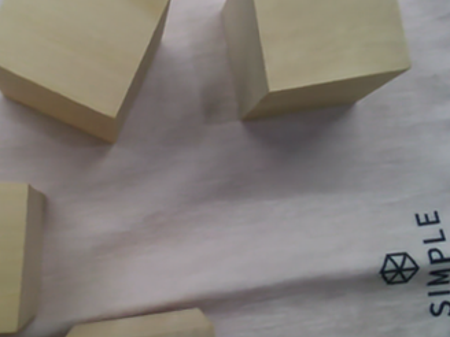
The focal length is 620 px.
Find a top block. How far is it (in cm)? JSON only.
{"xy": [316, 36], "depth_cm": 25.5}
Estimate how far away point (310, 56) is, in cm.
25.4
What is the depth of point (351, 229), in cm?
30.5
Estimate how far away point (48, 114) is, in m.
0.297
